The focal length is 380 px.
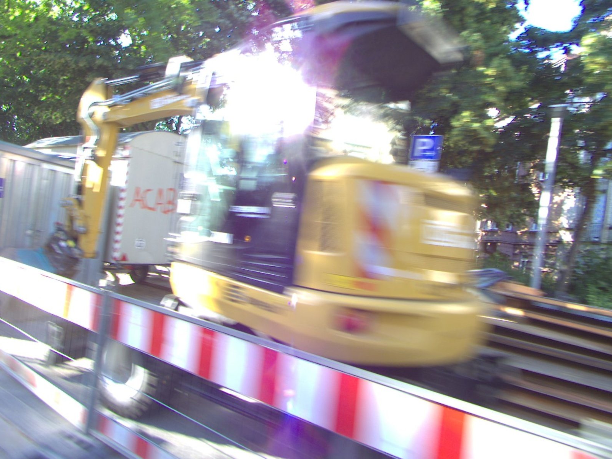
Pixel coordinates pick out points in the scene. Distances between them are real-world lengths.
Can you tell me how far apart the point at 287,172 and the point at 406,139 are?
2.37ft

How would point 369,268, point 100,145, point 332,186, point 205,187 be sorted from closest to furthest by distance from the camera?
1. point 369,268
2. point 332,186
3. point 205,187
4. point 100,145

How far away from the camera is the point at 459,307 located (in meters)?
2.25

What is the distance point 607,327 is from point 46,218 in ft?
22.9

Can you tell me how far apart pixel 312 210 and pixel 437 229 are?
0.74m

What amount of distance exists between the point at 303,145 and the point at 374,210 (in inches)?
20.2

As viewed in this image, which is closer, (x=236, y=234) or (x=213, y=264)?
(x=236, y=234)

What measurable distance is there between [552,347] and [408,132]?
2851 mm

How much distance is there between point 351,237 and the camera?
80.1 inches

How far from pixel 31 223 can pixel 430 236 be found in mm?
5357

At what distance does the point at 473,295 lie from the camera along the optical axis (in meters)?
2.65

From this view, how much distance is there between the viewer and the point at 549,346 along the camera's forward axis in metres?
3.85

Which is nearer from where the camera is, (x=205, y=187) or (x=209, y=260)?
(x=209, y=260)

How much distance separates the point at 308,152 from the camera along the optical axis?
2.08 meters

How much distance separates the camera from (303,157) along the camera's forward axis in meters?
2.13

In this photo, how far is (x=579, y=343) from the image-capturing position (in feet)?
11.9

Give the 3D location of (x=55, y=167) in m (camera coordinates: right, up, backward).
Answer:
(-3.61, 0.86, -5.28)

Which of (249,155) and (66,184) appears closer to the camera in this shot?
(249,155)

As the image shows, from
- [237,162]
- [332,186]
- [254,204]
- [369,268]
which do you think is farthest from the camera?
[237,162]

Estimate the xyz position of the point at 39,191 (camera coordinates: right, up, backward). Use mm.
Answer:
(-3731, 516, -5103)

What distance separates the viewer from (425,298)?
84.8 inches

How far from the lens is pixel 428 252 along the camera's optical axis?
2156 mm

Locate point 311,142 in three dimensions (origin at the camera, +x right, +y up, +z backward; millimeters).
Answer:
(28, 451, -2041)
